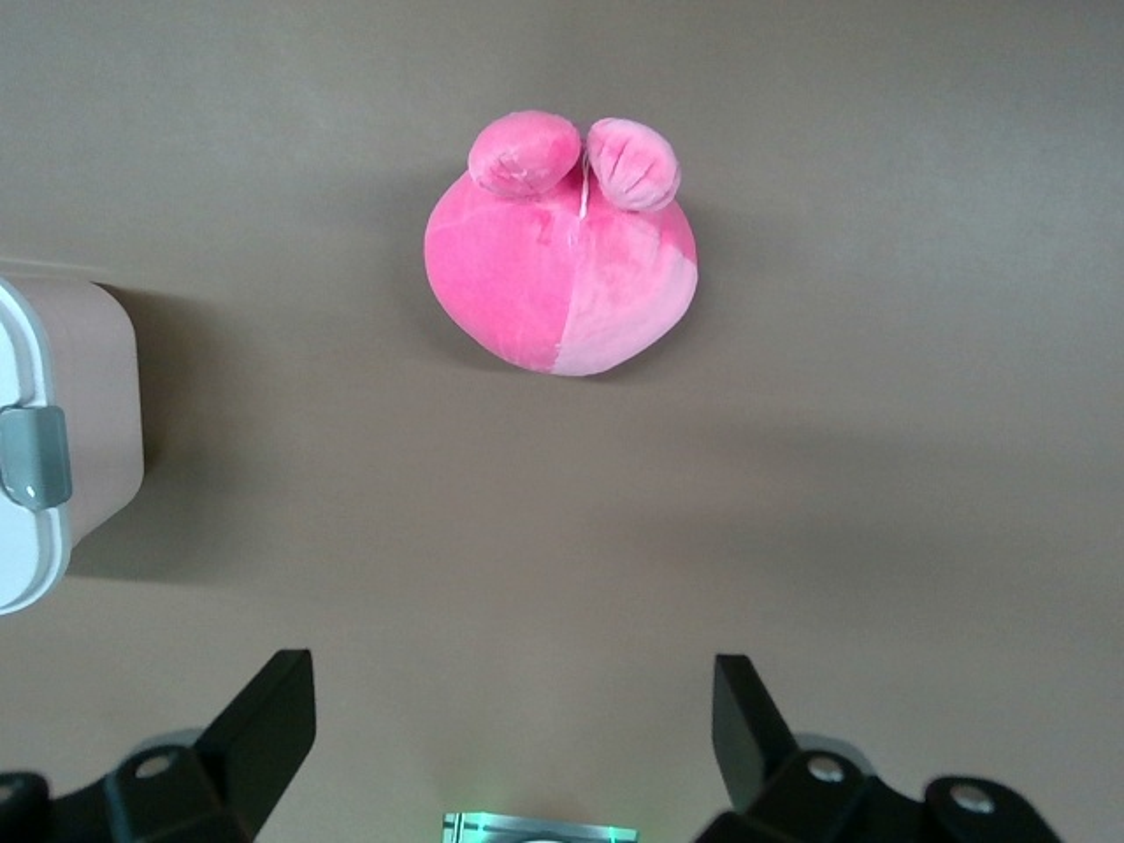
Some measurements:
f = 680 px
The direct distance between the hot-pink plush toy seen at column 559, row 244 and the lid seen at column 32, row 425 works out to 32.9 cm.
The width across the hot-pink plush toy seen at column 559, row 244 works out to 17.7 cm.
